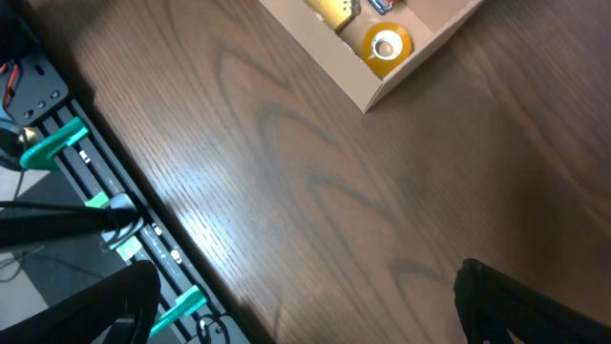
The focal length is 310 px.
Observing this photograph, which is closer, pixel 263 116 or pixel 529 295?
pixel 529 295

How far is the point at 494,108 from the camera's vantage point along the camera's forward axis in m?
0.36

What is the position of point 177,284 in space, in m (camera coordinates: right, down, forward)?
(-0.137, 0.124, 0.336)

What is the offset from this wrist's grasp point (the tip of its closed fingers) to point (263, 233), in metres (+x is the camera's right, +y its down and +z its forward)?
(-0.044, 0.038, 0.262)

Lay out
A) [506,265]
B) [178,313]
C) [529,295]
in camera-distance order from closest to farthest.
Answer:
[529,295] < [178,313] < [506,265]

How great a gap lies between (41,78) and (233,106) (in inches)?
8.48

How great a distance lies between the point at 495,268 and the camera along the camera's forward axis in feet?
1.14

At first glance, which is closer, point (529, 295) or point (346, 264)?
point (529, 295)

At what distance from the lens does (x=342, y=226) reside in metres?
0.36

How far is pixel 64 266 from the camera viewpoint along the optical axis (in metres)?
0.36

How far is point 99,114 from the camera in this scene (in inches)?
14.70

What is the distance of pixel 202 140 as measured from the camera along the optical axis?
1.206ft

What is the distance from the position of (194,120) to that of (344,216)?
21.0 cm

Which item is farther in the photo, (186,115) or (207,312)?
(186,115)

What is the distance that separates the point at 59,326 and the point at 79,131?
36.0 centimetres

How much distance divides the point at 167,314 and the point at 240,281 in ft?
0.26

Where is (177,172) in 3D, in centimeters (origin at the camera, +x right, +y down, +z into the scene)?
(-14.8, 0.2, 36.5)

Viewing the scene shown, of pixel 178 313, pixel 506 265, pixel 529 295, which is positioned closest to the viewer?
pixel 529 295

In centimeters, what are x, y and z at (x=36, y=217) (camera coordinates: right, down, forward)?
(-19.7, 3.5, 22.8)

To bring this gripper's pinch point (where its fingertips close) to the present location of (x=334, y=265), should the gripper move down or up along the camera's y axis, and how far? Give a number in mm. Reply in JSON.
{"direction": "down", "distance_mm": 73}

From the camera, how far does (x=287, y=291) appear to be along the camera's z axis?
35.1 centimetres

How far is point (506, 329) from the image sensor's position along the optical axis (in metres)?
0.07

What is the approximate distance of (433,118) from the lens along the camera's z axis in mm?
364

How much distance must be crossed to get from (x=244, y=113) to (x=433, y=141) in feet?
0.74

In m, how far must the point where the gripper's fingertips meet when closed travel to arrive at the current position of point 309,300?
0.28

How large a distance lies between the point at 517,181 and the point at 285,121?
278mm

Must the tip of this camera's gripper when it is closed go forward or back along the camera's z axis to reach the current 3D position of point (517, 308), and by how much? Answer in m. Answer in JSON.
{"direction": "back", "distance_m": 0.027}
